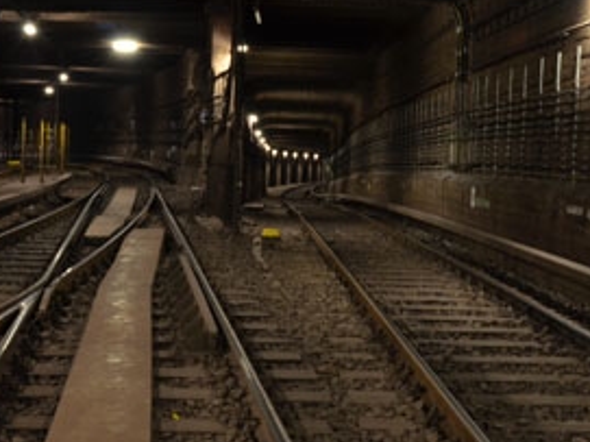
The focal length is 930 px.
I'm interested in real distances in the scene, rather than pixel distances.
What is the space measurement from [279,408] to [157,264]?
6952mm

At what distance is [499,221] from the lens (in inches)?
606

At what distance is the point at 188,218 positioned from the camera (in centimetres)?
2001

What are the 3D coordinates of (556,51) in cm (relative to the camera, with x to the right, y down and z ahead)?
(378, -245, 1338)

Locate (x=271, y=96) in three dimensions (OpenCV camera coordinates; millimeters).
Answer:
(-1076, -5583, 41681)

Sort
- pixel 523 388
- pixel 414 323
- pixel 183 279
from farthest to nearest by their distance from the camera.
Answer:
1. pixel 183 279
2. pixel 414 323
3. pixel 523 388

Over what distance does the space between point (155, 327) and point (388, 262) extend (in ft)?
19.3

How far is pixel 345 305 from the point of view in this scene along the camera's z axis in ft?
33.6

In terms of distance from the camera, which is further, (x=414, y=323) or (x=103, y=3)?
(x=103, y=3)

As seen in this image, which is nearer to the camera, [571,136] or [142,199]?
[571,136]

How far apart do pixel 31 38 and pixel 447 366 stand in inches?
1181

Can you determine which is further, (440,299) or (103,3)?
(103,3)

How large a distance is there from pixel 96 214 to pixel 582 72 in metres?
12.7

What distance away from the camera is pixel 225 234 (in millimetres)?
17348

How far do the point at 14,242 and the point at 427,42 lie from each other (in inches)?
460

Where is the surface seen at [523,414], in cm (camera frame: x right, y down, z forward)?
(156, 132, 631)

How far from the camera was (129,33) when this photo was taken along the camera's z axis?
3012 centimetres

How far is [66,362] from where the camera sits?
288 inches

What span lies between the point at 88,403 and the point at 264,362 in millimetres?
1924

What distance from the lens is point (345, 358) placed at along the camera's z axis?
7.78 meters

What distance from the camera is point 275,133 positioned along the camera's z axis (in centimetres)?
6171

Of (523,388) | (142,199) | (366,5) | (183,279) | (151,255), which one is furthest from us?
(142,199)

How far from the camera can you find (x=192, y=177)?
25.0 metres
